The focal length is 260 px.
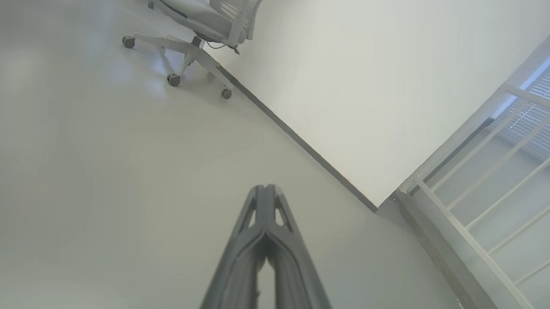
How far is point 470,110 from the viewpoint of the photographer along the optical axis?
1.097 meters

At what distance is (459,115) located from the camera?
112.3 cm

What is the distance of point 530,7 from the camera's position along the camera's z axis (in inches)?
36.46

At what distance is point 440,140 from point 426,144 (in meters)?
0.063

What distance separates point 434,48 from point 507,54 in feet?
0.891

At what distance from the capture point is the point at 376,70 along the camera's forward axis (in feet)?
4.183

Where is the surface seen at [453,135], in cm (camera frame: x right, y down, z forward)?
(82.5, -8.8, 116.3)

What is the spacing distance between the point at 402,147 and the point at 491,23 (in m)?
0.633

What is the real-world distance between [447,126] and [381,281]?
754 millimetres

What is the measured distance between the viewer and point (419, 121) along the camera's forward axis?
1.211 m

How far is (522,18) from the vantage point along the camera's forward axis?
37.28 inches

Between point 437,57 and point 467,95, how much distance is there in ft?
0.696

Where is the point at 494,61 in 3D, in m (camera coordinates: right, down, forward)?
(0.915, -0.386, 1.020)

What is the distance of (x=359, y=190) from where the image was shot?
55.92 inches

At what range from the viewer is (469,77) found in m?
1.075

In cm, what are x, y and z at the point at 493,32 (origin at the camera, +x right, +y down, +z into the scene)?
(90.5, -50.7, 100.4)

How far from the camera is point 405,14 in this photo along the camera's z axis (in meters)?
1.168

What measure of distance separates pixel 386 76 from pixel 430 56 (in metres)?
0.200
